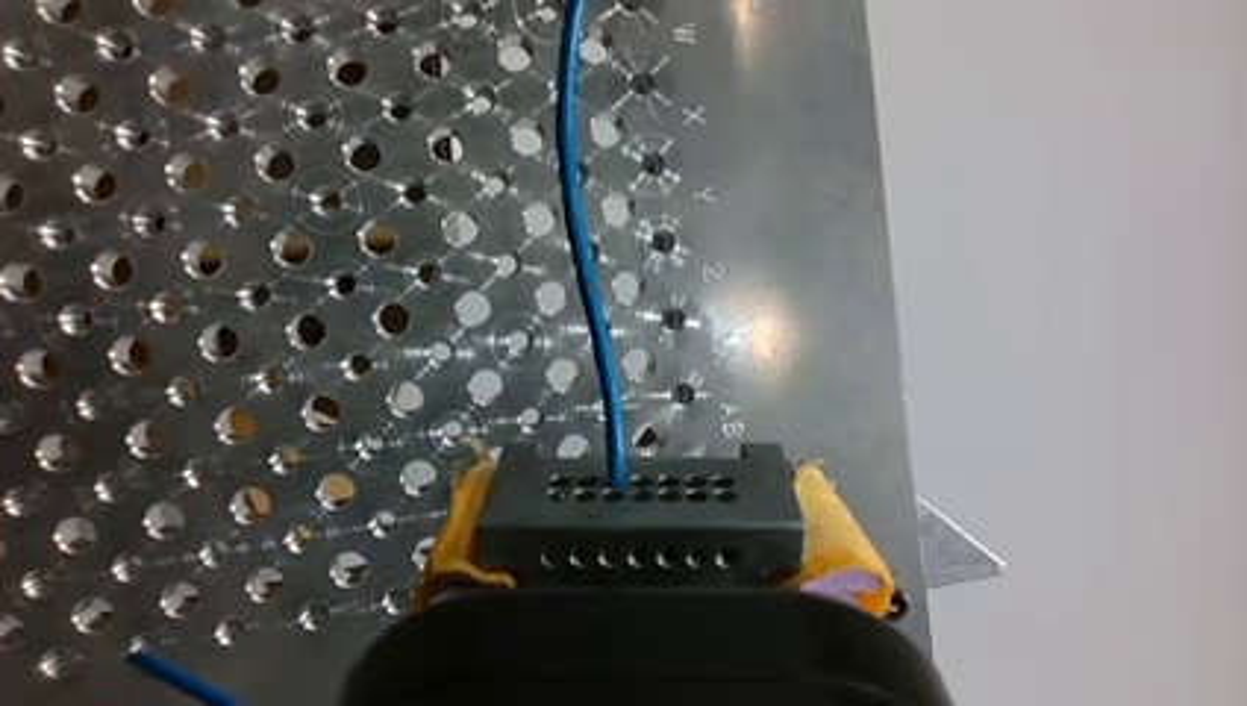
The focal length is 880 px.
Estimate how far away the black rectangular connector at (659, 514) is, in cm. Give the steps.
Physical size ≈ 3.9 cm
Edge pixels: (483, 514), (798, 514)
Size in pixels = 798 - 483 = 315 px
Distance = focal length * physical size / size in pixels = 880 * 3.9 / 315 = 10.9 cm
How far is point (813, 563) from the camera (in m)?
0.109
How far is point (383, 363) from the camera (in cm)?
21.8
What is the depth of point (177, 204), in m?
0.207
